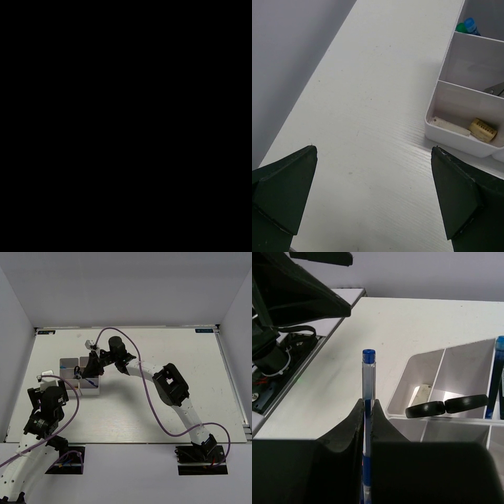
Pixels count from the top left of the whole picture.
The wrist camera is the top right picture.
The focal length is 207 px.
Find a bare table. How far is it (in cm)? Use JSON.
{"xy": [373, 78], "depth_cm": 36.1}
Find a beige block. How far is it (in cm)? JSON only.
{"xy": [482, 129], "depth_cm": 27.2}
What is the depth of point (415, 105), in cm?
33.1
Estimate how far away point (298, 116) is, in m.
0.37
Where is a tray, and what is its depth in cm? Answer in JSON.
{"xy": [458, 143], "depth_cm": 26.3}
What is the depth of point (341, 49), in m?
0.40
